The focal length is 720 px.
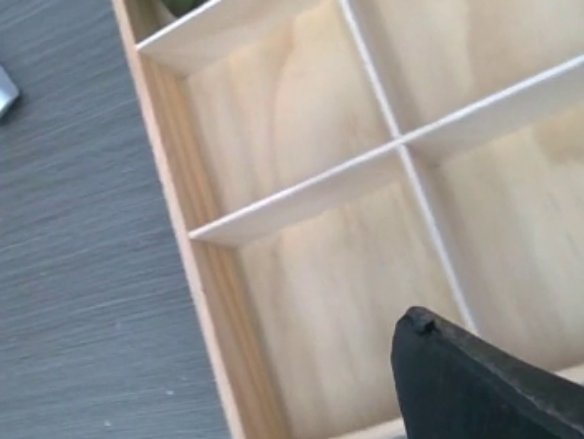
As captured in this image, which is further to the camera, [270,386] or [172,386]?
[172,386]

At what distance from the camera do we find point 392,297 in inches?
13.57

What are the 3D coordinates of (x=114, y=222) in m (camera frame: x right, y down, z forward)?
(-0.106, 0.002, 0.416)

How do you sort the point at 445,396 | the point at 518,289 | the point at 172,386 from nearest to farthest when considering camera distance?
the point at 445,396 → the point at 518,289 → the point at 172,386

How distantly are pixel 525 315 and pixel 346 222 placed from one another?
91 millimetres

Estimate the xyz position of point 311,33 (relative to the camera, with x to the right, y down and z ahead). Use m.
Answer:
(0.009, -0.097, 0.383)

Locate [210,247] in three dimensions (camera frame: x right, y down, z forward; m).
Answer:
(-0.041, 0.014, 0.355)

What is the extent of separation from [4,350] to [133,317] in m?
0.099

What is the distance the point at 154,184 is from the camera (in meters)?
0.410

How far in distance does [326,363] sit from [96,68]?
9.24 inches

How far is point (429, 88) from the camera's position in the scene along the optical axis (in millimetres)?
353

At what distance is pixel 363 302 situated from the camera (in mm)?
350

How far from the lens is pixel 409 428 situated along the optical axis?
142 millimetres

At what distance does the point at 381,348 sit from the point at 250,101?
147 mm

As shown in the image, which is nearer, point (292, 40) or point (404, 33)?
point (404, 33)

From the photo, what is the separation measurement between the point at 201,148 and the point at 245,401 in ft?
0.467

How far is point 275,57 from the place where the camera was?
0.389m

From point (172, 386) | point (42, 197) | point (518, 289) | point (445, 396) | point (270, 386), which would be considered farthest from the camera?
point (42, 197)

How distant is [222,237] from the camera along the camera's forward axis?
0.355 m

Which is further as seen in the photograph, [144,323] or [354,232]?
[144,323]

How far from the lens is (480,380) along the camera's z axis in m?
0.109

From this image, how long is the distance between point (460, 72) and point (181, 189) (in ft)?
0.471

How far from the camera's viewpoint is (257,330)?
0.364m
